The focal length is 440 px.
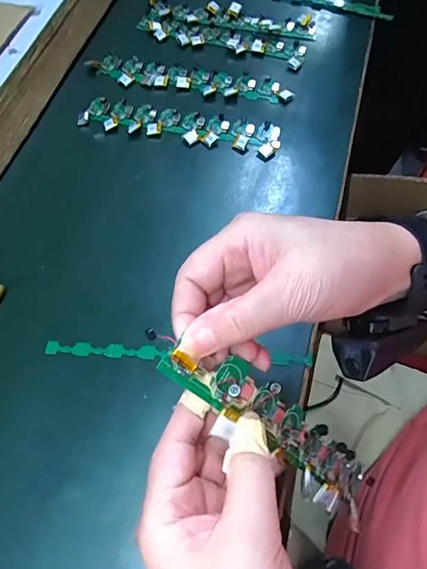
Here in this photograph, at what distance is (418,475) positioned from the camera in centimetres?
34.1

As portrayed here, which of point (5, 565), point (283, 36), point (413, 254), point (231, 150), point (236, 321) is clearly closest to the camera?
point (236, 321)

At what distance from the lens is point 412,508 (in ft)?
1.057

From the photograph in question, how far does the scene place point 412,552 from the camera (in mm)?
303

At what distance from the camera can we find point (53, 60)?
51.7 cm

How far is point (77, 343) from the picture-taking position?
1.256 feet

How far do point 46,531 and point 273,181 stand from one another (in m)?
0.366

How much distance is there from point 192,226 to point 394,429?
27.8 cm

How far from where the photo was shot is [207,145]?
0.487m

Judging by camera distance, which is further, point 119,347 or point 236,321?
point 119,347

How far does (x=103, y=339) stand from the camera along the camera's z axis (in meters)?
0.384

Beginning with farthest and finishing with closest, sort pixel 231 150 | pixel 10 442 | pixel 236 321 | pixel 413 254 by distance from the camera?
pixel 231 150 > pixel 10 442 > pixel 413 254 > pixel 236 321

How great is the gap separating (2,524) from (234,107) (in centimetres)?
46.6

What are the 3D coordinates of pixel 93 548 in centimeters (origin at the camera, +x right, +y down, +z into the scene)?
(-8.5, 18.8, 31.5)

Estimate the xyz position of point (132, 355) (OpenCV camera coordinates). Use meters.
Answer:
(-0.069, 0.060, 0.376)

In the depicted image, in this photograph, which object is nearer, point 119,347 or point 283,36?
point 119,347

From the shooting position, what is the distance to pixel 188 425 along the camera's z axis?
232 millimetres

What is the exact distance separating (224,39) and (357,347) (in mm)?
461

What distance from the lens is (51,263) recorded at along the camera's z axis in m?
0.423

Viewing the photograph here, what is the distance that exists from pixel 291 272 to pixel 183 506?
0.124m

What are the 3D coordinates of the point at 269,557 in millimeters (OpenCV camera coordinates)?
(24, 116, 188)

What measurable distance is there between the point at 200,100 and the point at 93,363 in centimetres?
32.8

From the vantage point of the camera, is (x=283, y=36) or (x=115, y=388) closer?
(x=115, y=388)
